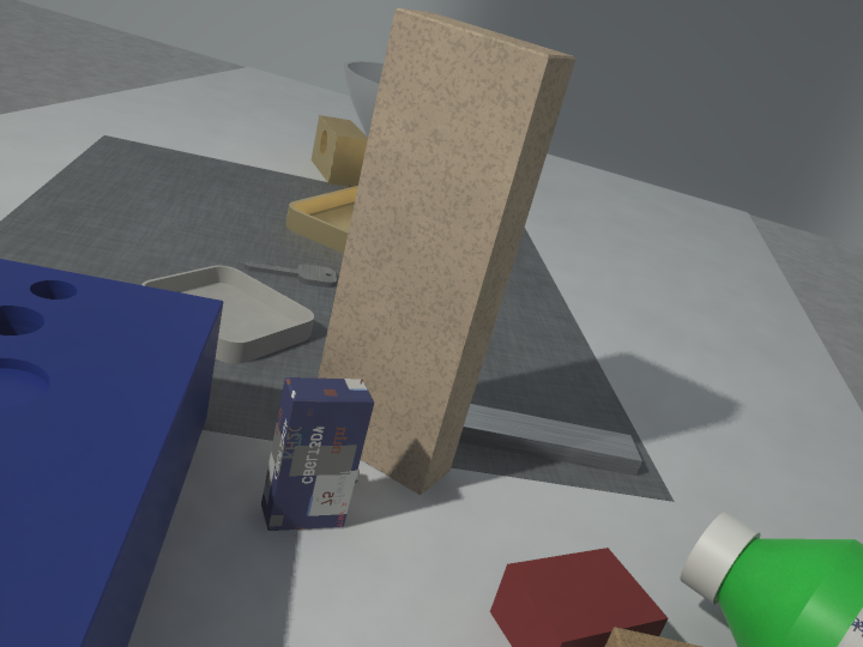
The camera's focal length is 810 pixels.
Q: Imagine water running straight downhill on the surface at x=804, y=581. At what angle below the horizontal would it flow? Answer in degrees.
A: 50°
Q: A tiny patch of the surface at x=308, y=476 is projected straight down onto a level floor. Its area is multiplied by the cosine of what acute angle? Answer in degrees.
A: 90°
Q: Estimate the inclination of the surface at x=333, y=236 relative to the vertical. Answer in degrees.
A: 0°
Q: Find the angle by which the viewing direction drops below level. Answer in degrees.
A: 24°
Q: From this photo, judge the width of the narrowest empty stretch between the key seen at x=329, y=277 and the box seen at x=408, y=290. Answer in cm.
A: 13.6 centimeters
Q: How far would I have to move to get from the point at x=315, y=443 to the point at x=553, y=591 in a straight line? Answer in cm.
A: 9.3 centimeters
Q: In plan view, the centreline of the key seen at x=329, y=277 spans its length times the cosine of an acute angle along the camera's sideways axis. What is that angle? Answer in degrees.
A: 11°
